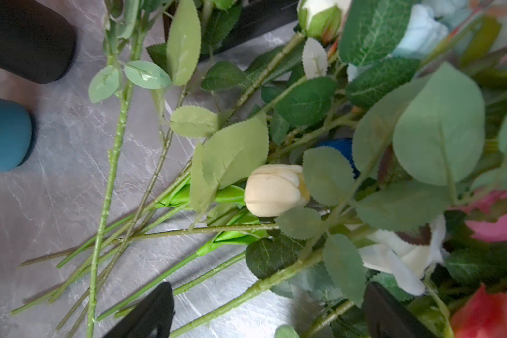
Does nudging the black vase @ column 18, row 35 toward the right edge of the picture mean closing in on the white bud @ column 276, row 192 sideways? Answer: yes
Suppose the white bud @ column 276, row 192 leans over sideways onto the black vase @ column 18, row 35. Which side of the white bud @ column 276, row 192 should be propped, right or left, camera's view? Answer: left
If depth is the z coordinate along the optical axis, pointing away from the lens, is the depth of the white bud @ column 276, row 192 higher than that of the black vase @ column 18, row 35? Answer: no
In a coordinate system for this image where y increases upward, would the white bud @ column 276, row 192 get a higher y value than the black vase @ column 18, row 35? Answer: no
